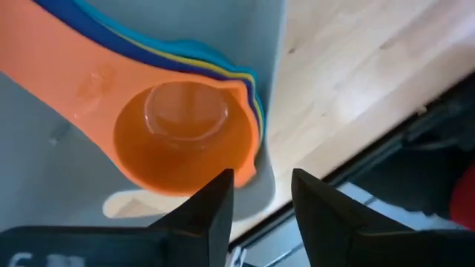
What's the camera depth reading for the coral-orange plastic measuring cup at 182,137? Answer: 183mm
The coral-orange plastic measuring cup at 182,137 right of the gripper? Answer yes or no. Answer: no
